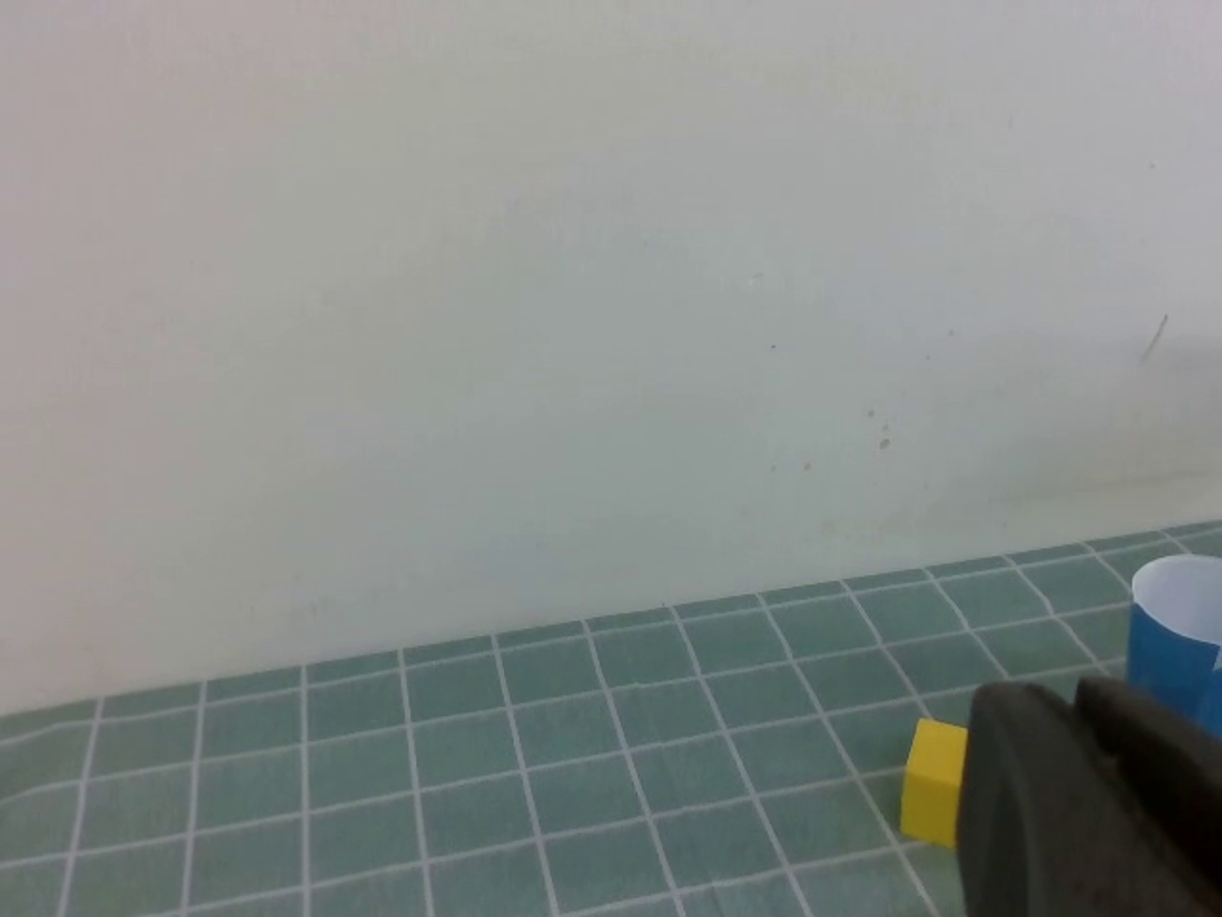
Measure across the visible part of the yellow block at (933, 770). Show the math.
Actual size ≈ 5.3 cm
Opposite edges: (925, 840), (940, 723)
Size in the image = √((940 - 925)² + (840 - 723)²) = 118 px
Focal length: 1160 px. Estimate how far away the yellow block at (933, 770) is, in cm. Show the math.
Depth = focal length · actual size / size in the image = 1160 · 5.3 / 118 = 52.1 cm
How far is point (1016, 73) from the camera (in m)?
0.584
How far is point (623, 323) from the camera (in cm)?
60.1
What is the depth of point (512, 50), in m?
0.518
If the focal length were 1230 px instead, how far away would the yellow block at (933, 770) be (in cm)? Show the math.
Depth = focal length · actual size / size in the image = 1230 · 5.3 / 118 = 55.2 cm
